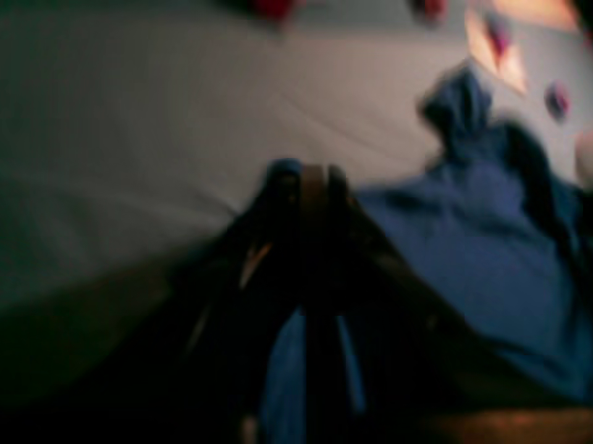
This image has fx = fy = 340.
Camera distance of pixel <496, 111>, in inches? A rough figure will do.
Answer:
Looks like 18 in.
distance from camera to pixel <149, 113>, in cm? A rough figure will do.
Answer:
It's roughly 20 cm from the lens.
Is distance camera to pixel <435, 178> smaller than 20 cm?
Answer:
nope
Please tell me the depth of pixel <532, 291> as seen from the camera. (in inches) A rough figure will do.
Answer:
13 in or so.
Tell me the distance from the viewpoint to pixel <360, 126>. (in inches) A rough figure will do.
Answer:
The camera is 11 in from pixel <360, 126>.
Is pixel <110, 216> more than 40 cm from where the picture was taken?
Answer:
nope
